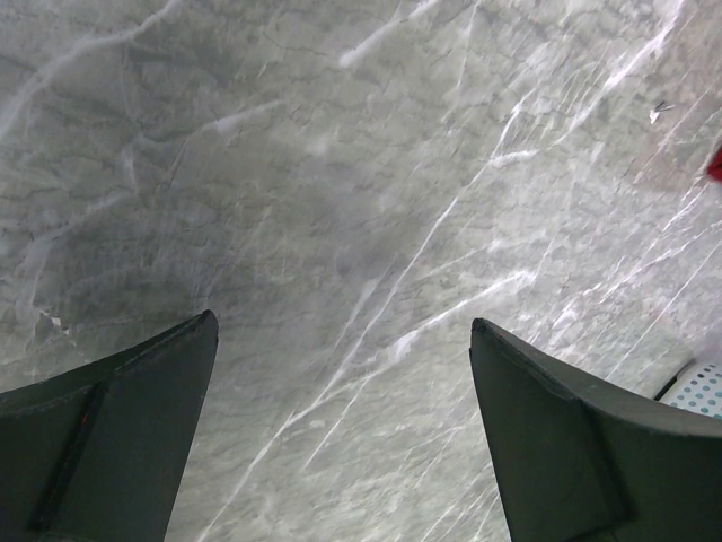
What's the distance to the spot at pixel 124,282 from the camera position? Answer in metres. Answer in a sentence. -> The distance between the lens and the spot at pixel 124,282 is 0.134 m.
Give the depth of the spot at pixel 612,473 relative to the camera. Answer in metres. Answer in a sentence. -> The distance from the camera to the spot at pixel 612,473 is 0.065 m.
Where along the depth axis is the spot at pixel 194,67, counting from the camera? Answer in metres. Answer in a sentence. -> Looking through the camera, the spot at pixel 194,67 is about 0.118 m away.
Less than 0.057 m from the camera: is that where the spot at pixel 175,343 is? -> Nope
